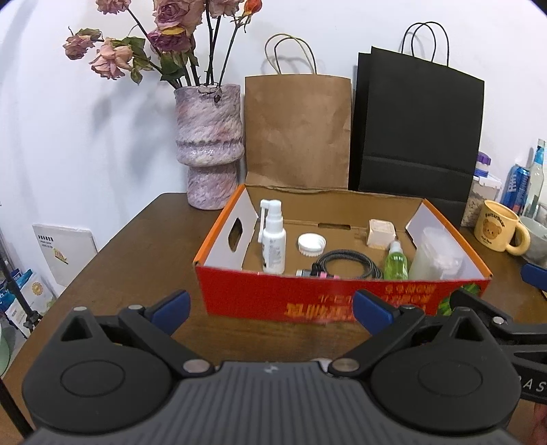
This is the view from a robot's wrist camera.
Q1. How wide do my fingers need to spread to hold the white round lid near (x=312, y=244) (cm)? Leave out the unit.
A1. 4.0

Q2. Which is the far one, the brown paper bag near (x=297, y=116) or the white round lid near (x=312, y=244)?
A2. brown paper bag

Q3. Distance between the black paper bag near (x=418, y=110) and the white round lid near (x=312, y=244) please
Measure in cm. Leave out the unit.
A3. 31.1

Q4. How far does the white spray bottle near (x=272, y=237) sit from the brown paper bag near (x=297, y=116) (cm)? Leave out the unit.
A4. 26.8

Q5. Tell me the distance from the camera to the black paper bag near (x=418, y=110). Measure in cm. Leave out the unit.
A5. 36.5

